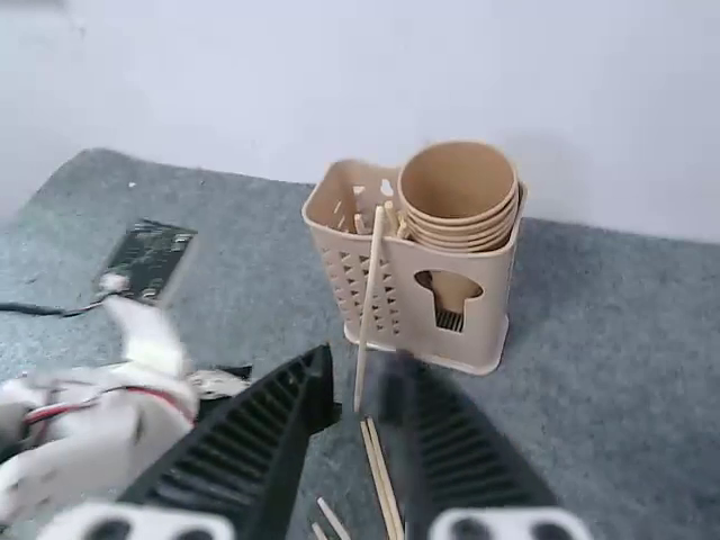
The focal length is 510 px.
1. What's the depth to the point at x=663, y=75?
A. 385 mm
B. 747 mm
A.
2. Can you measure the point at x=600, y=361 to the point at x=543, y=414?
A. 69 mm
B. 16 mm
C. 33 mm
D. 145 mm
A.
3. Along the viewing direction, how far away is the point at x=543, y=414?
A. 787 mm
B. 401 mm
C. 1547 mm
B.
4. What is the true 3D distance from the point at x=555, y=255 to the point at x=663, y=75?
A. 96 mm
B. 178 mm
B.
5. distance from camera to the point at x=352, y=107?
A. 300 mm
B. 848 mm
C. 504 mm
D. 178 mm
C.
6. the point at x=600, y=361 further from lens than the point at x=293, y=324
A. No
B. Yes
A.
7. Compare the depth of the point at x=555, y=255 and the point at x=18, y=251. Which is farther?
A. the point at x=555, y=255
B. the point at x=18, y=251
B.
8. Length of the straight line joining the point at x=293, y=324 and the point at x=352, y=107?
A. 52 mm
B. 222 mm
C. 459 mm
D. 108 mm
B.
